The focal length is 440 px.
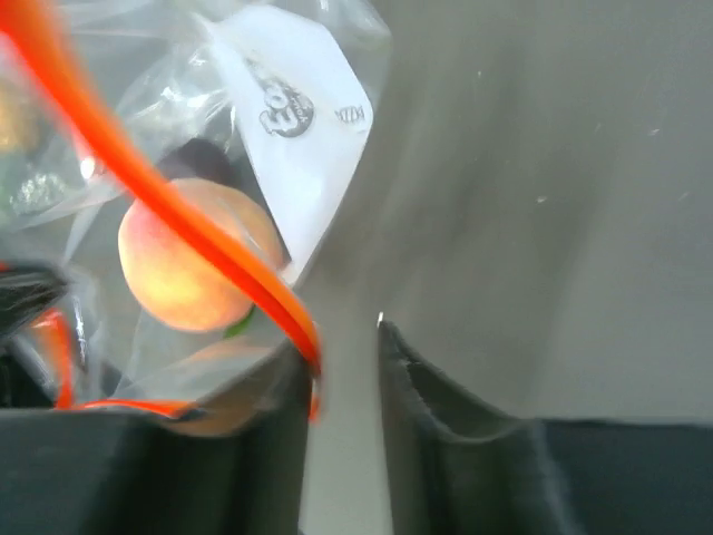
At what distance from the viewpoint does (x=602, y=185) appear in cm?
16.8

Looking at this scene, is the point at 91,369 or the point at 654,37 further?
the point at 91,369

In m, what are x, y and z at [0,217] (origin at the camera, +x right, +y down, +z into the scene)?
(-0.296, -0.044, 0.359)

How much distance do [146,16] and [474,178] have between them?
0.287 m

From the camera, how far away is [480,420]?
70 millimetres

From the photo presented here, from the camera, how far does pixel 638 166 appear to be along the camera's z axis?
0.162 meters

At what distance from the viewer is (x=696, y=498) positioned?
1.19 inches

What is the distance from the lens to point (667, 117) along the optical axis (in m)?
0.159

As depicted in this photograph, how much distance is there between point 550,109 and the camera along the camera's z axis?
0.180 m

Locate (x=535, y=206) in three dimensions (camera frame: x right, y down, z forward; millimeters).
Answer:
(74, -27, 180)

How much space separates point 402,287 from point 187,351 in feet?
0.497

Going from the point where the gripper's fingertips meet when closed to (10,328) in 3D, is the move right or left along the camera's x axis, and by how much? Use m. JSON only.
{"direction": "left", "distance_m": 0.135}

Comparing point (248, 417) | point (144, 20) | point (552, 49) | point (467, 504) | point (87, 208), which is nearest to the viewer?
point (467, 504)

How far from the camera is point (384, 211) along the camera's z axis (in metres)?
0.216

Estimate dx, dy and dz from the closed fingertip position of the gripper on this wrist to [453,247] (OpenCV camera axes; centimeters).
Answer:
(4.8, -3.1, 4.7)

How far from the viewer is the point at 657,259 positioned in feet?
0.514

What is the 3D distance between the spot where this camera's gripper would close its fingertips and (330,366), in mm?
80

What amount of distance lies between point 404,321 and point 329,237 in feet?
0.201

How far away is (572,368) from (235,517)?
148mm

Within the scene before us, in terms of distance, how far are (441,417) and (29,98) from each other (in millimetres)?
480

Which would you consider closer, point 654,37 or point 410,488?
point 410,488

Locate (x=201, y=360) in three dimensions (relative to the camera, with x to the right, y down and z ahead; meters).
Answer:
(-0.095, 0.055, 0.267)

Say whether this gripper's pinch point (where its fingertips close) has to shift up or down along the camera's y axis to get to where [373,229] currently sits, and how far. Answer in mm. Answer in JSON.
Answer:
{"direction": "up", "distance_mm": 41}

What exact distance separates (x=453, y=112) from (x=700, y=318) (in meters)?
0.128

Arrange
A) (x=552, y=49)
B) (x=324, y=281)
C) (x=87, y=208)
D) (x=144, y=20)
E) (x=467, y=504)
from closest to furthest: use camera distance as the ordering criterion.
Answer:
(x=467, y=504) < (x=552, y=49) < (x=324, y=281) < (x=144, y=20) < (x=87, y=208)

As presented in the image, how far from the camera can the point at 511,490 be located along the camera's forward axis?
36 mm
